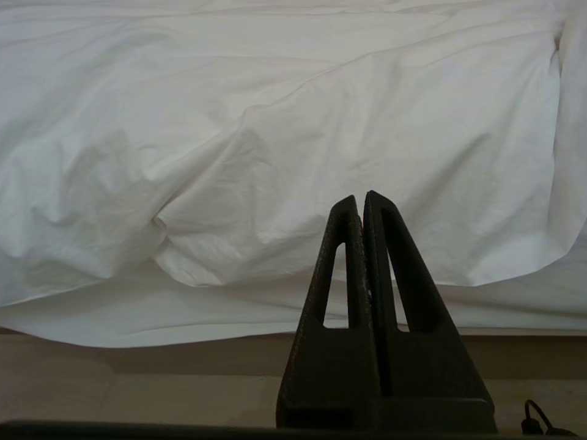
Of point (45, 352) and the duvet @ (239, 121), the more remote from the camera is point (45, 352).
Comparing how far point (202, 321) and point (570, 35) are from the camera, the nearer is point (570, 35).
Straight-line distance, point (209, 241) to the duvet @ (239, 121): 11.1 cm.
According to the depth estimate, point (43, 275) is 42.8 cm from the camera.
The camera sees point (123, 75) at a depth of 41.9 cm.
